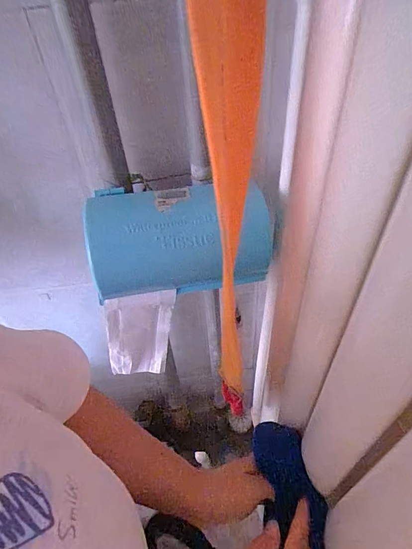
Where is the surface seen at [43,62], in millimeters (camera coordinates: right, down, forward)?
(-208, -271, 414)

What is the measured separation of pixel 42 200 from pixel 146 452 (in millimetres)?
423

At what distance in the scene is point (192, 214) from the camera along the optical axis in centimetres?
40.9

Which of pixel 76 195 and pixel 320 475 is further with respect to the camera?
pixel 76 195

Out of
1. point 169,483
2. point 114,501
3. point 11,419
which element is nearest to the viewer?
point 11,419

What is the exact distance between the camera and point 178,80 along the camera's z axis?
0.413 m

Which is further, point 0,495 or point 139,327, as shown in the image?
point 139,327

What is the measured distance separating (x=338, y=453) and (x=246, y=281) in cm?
26.9

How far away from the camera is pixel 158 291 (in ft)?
1.515

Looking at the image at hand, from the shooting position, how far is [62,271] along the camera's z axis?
0.637m

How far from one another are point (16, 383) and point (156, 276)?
0.252 metres

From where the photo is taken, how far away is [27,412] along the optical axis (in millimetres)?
206

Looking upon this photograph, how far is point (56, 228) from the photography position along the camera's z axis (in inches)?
22.53

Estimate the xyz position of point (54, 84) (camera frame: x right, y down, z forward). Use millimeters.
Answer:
(-200, -251, 429)

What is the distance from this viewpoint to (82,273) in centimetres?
64.8

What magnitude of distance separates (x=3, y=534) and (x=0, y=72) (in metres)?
0.498

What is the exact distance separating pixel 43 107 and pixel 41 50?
0.072 m

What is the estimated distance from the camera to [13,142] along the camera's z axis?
1.566 feet

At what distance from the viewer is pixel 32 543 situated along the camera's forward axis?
0.563ft

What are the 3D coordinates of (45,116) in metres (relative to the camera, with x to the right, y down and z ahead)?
(-0.228, -0.224, 0.459)

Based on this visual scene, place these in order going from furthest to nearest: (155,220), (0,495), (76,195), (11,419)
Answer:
(76,195) → (155,220) → (11,419) → (0,495)

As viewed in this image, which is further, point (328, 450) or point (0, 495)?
point (328, 450)

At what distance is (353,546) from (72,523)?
0.241m
